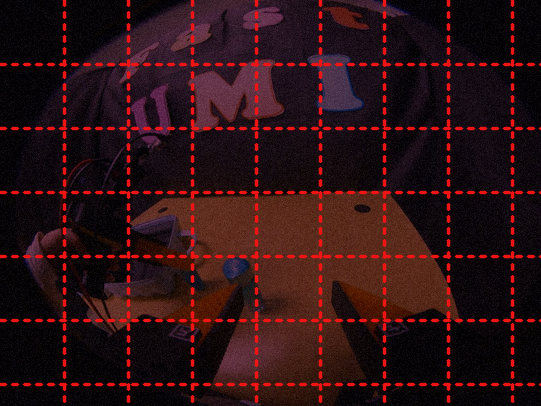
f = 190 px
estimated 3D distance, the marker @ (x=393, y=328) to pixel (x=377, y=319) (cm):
2.0
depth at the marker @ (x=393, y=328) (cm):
5.3
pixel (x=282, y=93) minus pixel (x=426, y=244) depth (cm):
-10.3
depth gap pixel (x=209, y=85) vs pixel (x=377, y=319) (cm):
46.7
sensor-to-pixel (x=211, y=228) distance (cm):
55.8
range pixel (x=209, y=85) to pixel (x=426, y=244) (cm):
129.0
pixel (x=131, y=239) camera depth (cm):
18.0
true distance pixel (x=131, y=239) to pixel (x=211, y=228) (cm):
38.1
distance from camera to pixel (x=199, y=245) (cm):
48.6
